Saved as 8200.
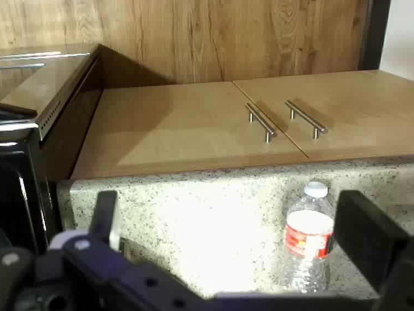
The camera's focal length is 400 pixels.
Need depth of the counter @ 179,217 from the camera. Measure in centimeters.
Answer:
58.8
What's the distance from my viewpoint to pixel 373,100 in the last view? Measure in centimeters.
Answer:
104.7
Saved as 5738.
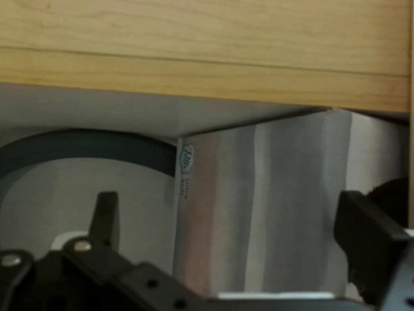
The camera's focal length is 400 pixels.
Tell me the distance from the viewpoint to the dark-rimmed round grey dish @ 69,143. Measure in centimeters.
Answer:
26.6
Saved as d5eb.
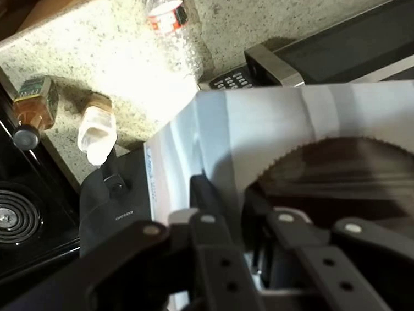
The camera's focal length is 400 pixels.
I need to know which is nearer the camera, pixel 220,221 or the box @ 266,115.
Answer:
pixel 220,221
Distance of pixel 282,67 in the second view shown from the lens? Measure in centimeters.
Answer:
18.2
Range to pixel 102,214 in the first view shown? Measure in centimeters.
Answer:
13.1
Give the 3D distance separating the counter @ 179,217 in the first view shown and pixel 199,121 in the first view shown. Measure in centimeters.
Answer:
37.4
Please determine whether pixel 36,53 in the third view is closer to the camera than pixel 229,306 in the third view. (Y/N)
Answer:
N.
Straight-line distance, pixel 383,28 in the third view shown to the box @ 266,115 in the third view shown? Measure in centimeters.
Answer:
71.3
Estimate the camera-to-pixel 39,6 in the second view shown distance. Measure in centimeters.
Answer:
17.3
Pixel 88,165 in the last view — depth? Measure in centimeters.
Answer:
90.1
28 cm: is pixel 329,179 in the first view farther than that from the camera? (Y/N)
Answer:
Y.
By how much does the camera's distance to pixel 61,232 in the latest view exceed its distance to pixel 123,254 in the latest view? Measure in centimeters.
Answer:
77.7
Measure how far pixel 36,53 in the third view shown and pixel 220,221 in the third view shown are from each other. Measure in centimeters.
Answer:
74.0
